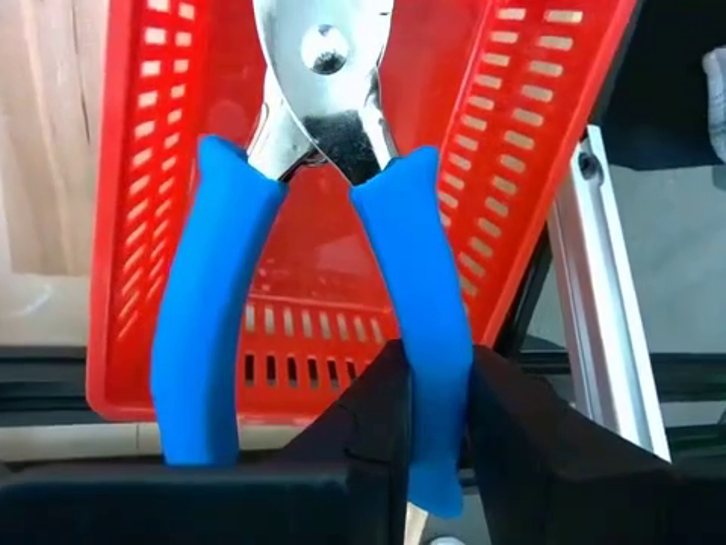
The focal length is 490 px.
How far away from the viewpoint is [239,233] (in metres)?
0.083

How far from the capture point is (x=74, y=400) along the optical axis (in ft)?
0.607

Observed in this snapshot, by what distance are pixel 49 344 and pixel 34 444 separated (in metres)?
0.037

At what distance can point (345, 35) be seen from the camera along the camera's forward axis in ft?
0.243

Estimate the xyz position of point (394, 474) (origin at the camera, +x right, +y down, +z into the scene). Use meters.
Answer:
(0.004, 0.027, 0.064)

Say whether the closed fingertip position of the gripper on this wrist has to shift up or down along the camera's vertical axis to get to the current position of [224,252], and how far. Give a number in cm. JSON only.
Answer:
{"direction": "up", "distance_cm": 2.3}

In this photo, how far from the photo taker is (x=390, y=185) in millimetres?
79

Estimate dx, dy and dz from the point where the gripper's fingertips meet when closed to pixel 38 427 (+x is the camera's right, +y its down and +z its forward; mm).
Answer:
(-135, 37, 75)

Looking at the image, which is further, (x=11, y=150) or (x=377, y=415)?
(x=11, y=150)

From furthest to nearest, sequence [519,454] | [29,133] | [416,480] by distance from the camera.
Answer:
[29,133]
[416,480]
[519,454]

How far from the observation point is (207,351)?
0.293 feet

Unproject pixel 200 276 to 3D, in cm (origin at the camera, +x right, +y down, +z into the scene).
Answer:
(-2.8, 0.1, 8.5)

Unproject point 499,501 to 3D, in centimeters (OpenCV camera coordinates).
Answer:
(2.2, 3.6, 7.6)

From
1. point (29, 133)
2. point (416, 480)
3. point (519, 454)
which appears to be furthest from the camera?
point (29, 133)

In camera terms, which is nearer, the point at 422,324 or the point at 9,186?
the point at 422,324

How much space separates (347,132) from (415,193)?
15 millimetres

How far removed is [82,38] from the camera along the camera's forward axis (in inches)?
6.04

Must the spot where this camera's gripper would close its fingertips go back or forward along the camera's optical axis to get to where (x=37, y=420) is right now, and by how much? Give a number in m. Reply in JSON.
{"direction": "forward", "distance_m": 0.074}

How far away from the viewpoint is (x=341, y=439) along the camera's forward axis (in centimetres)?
6.4

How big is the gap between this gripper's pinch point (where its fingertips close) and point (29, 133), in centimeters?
14.6

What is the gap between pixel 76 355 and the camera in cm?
18.8

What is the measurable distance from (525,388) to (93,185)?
160 mm

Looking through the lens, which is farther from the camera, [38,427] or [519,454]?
[38,427]

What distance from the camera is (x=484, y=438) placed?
83mm

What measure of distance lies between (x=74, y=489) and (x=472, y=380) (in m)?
0.067

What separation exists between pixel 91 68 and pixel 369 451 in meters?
0.155
